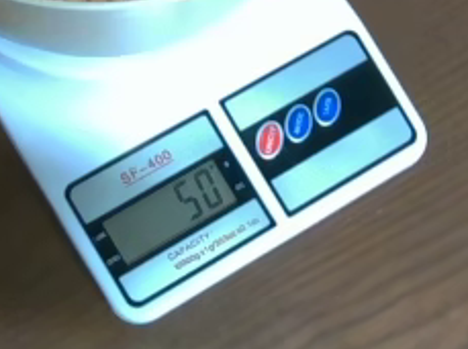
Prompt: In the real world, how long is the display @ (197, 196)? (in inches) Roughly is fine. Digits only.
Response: 2

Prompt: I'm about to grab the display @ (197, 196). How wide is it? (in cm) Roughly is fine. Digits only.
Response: 2

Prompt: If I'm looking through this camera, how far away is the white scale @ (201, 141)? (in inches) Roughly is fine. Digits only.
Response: 11

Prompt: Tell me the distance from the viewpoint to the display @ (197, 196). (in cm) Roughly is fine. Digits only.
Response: 27

